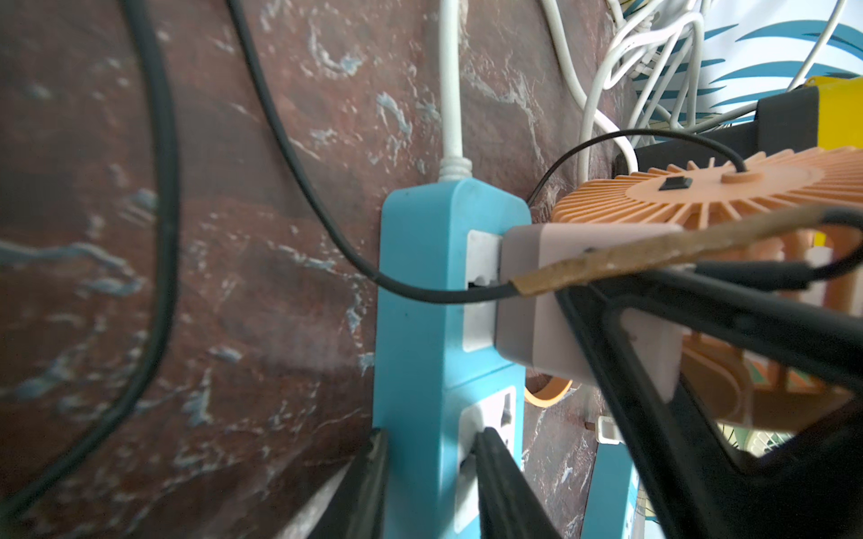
Relative to my fingertips, how far to the side is the orange fan? Roughly is fine.
Answer: 10 cm to the right
What is the distance between the camera and the blue power strip at <433, 378>? Roughly is fine.
Answer: 8 cm
For this frame, decide whether the end effector is aligned with the blue power strip at <433, 378> to within 5 cm.
Answer: Yep
Camera frame question: should the TCP go up or down to point at the orange fan?
Answer: Up
